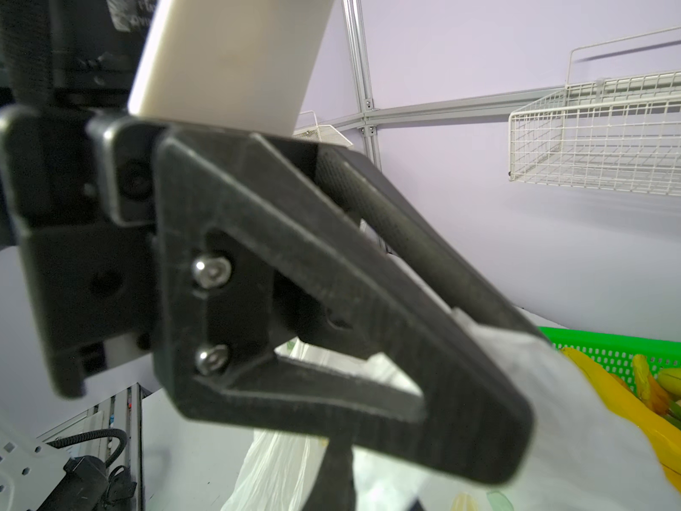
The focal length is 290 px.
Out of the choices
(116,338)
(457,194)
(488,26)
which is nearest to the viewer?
(116,338)

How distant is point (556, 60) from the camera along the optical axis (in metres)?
0.399

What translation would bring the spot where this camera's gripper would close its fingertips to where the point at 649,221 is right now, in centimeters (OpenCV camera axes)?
(44.4, -9.4, 29.1)

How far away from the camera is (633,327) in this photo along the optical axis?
1.480 ft

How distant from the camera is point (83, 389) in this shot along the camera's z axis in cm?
7.9

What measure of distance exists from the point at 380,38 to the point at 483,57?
0.278m

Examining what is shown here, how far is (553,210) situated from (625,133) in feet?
0.489

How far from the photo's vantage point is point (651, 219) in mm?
385

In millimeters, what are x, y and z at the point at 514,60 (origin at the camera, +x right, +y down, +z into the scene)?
(287, -301, 445)

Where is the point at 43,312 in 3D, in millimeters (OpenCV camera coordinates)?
(-66, 12, 69)

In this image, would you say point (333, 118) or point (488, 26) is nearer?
point (488, 26)

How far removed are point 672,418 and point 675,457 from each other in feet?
0.153

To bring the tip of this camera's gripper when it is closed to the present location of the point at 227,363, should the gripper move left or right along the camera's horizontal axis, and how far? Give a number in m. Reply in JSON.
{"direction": "left", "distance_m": 0.034}

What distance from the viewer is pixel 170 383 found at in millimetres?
76

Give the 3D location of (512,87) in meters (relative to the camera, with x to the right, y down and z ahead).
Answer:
(0.294, -0.267, 0.463)

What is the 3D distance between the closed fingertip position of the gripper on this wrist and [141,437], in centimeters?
64.7

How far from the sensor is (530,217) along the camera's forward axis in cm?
52.6

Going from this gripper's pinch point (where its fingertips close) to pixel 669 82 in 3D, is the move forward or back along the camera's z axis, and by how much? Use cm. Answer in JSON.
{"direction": "forward", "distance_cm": 21.2}

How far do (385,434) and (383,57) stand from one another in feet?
2.579

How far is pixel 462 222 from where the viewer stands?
66.1cm

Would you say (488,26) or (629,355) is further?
(488,26)

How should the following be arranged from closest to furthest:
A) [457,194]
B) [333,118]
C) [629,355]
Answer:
1. [629,355]
2. [457,194]
3. [333,118]

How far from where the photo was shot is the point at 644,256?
0.406 metres

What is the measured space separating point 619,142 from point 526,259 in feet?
0.814

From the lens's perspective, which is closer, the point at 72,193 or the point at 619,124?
the point at 72,193

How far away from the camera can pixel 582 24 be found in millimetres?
362

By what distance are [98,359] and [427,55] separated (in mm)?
690
